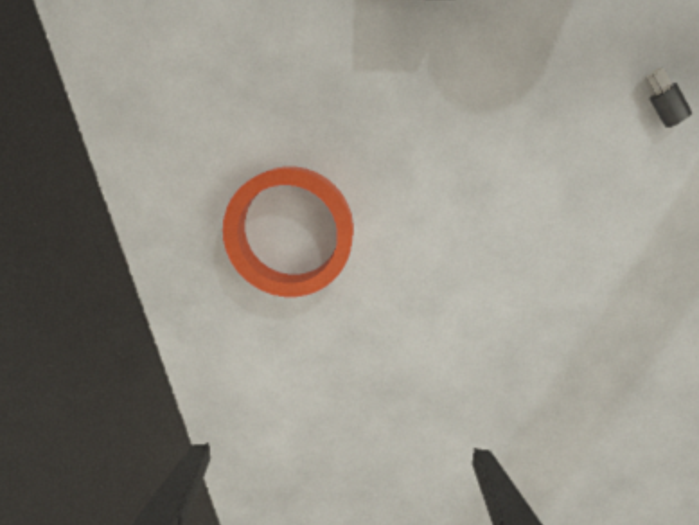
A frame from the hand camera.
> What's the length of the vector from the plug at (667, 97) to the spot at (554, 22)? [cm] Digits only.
9.4
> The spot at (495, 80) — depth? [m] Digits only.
0.358
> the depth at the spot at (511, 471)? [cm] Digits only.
45.0
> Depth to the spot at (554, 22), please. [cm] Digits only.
34.6
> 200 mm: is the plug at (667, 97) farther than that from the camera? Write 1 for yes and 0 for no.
1
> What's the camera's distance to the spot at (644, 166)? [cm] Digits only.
37.0
